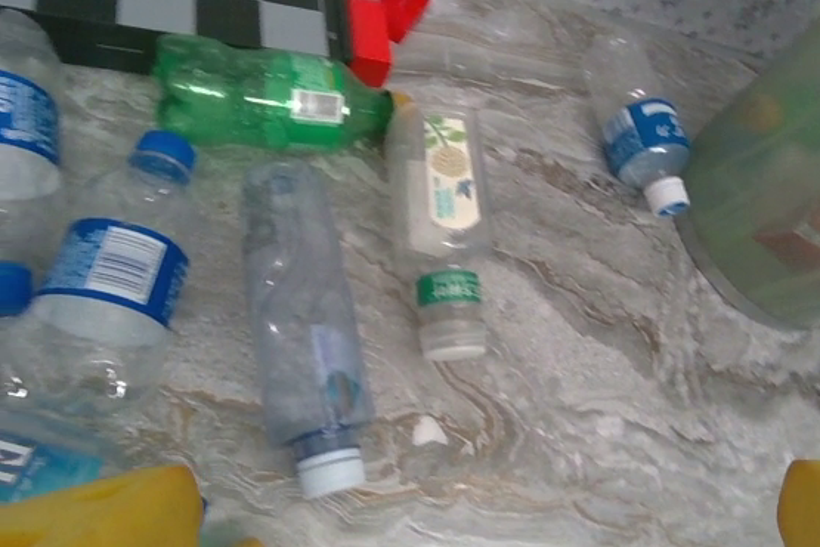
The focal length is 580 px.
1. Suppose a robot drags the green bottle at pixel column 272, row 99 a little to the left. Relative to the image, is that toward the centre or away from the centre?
Away from the centre.
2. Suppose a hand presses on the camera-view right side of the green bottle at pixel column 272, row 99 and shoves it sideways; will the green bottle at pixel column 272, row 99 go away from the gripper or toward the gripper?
Away from the gripper.
